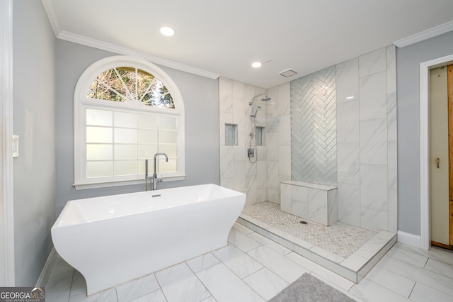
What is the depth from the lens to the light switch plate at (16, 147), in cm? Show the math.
Edges: (15, 134), (15, 158)
Real span across the view ≈ 14.5 cm
Apparent span = 158 - 134 = 24 px
Focal length ≈ 180 px
Depth = focal length * real span / apparent span = 180 * 14.5 / 24 = 108.8 cm
